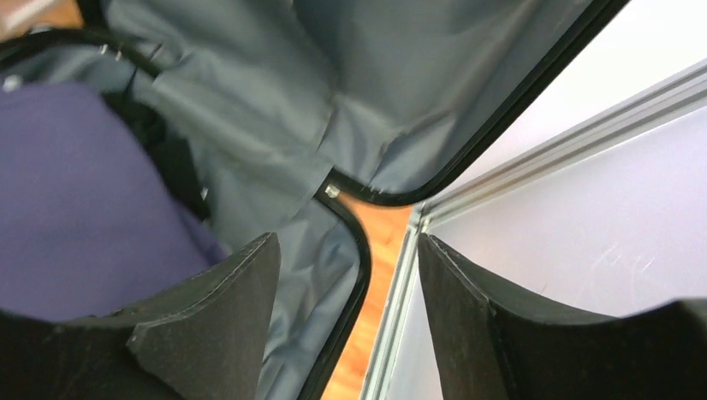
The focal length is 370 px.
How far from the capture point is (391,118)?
44.4cm

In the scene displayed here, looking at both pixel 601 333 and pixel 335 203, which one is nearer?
pixel 601 333

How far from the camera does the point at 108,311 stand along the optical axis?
265mm

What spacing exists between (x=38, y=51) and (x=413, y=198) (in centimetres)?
41.0

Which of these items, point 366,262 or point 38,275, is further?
point 366,262

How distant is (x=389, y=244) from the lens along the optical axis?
596mm

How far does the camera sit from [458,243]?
55.3 cm

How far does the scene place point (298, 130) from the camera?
17.68 inches

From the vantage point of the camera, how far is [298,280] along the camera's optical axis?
1.502 feet

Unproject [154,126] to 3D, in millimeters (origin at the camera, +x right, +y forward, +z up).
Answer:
(-211, 384, 78)

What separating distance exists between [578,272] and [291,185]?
0.323 meters

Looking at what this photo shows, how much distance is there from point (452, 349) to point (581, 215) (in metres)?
0.359

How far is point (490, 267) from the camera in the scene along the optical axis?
0.472 m

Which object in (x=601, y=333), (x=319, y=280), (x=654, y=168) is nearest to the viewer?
(x=601, y=333)

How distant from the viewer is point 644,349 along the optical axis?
0.038 metres

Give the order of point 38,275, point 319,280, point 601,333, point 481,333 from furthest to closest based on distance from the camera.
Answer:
1. point 319,280
2. point 38,275
3. point 481,333
4. point 601,333

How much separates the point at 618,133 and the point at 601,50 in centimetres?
8.9

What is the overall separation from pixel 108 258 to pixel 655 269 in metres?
0.435

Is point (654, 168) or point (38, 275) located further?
point (654, 168)

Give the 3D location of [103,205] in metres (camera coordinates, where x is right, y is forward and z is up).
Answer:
(-0.195, 0.283, -0.004)

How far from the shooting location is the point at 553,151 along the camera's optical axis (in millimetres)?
440

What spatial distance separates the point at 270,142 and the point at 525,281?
33.1 cm

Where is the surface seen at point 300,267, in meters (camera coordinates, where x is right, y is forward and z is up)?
(-0.067, 0.467, -0.085)
